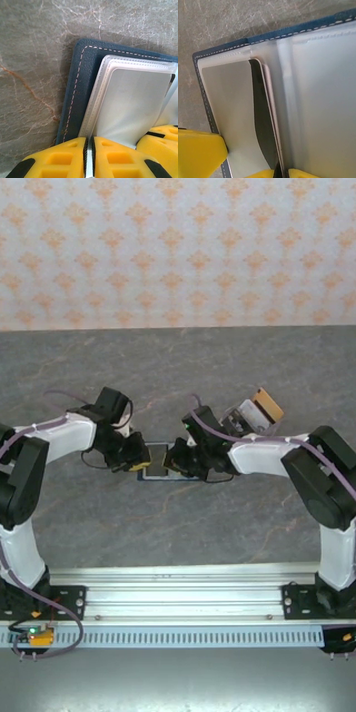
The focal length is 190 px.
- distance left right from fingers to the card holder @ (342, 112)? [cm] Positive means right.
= 2.1
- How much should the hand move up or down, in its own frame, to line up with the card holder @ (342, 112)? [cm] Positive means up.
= 4.1
